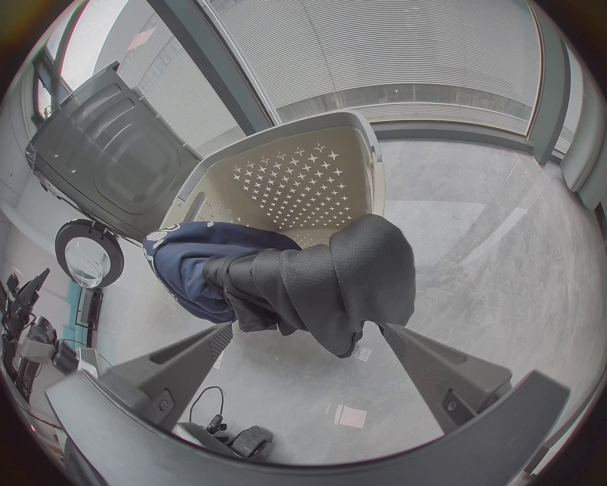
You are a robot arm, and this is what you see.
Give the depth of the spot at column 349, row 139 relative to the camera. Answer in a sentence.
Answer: The photo places the spot at column 349, row 139 at a depth of 9.2 inches.
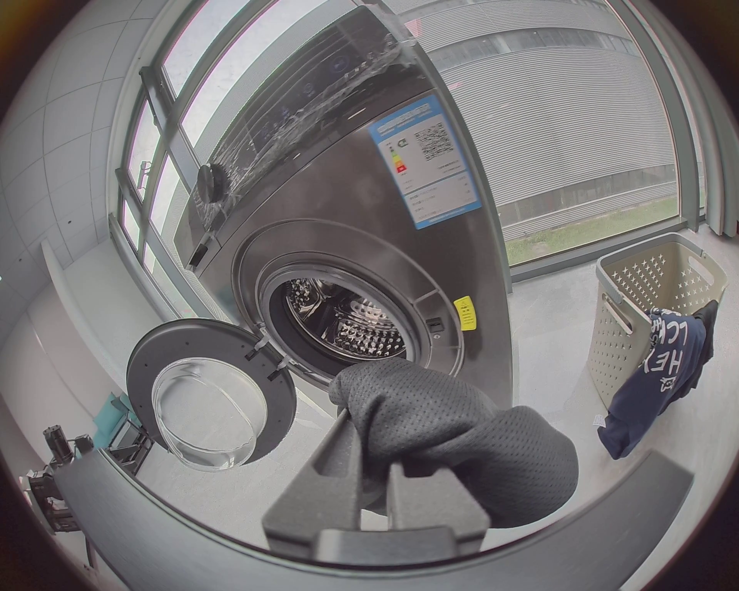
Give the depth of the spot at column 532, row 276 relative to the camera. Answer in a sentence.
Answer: The photo places the spot at column 532, row 276 at a depth of 32.5 inches.
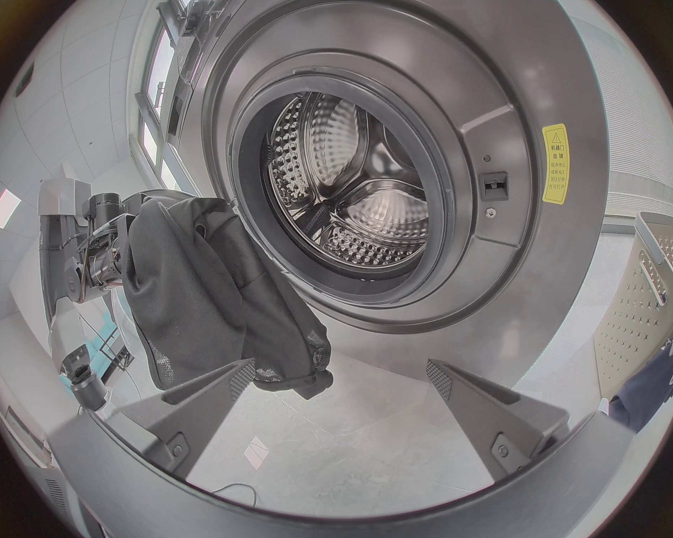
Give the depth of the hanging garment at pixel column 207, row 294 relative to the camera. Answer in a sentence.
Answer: The photo places the hanging garment at pixel column 207, row 294 at a depth of 5.3 inches.
